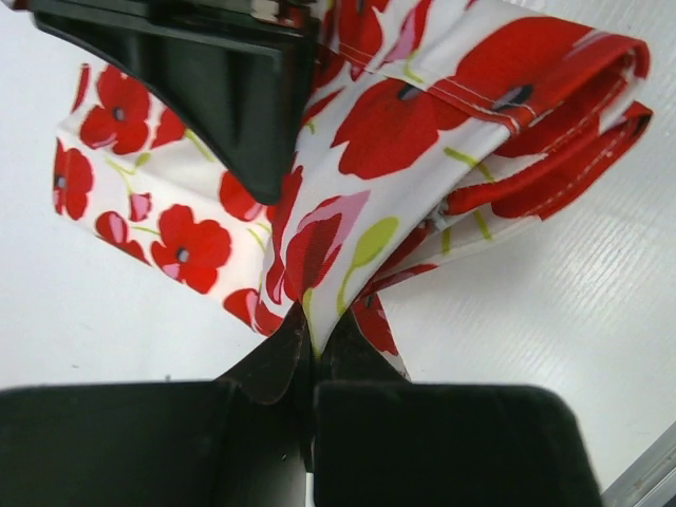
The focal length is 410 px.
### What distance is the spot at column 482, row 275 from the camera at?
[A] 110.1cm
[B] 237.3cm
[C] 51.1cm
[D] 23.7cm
D

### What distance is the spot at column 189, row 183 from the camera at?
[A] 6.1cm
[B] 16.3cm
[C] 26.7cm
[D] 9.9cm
C

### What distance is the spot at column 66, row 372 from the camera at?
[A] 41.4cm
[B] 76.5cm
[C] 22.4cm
A

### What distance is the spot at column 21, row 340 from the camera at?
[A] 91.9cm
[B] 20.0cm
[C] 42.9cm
C

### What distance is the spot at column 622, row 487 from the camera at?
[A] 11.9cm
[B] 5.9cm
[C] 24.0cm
C

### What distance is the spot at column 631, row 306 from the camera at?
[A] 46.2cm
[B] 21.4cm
B

